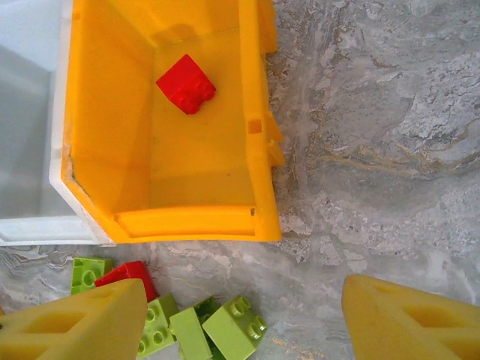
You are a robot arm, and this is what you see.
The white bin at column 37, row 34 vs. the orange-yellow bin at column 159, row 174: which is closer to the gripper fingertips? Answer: The orange-yellow bin.
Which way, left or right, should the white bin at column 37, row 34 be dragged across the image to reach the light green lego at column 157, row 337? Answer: Right.
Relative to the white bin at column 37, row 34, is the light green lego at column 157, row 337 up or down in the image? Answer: Down.
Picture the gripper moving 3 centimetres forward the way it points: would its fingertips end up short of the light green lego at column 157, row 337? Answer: Yep.
